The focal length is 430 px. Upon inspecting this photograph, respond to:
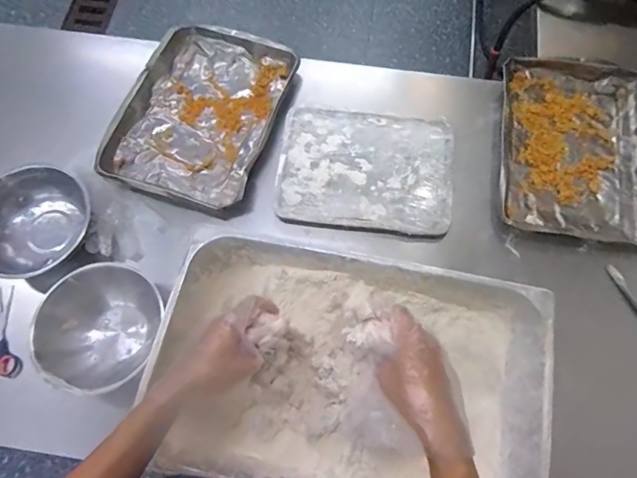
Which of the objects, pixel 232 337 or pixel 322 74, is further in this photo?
pixel 322 74

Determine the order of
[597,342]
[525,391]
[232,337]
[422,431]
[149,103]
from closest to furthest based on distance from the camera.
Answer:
[422,431] → [232,337] → [525,391] → [597,342] → [149,103]

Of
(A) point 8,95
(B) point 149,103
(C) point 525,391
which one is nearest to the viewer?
(C) point 525,391

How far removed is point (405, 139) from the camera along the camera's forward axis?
0.81 meters

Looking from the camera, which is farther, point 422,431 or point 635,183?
point 635,183

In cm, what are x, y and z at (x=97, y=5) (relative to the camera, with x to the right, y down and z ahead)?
(-107.5, -113.9, 214.9)

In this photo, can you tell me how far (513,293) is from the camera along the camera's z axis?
22.95 inches

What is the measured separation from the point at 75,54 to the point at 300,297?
82.8cm

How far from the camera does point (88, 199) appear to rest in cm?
79.7

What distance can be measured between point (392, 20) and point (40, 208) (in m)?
1.77

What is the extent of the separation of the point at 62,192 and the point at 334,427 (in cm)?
63.7

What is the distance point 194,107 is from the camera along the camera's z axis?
871 millimetres

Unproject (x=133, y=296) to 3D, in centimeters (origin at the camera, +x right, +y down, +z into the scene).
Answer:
(-31.2, 9.7, 74.3)

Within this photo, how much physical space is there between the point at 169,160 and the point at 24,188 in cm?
25.1

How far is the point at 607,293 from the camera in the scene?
73.0 centimetres

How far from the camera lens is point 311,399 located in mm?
646

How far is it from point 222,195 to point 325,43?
1.51 metres

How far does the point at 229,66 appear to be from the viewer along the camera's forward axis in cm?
89.7

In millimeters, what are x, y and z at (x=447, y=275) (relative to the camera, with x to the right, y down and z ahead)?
(184, 52, 599)

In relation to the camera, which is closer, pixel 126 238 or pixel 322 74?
pixel 126 238

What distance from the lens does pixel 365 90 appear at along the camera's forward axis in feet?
3.00

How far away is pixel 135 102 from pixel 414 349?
2.325ft

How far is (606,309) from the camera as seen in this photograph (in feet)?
2.40
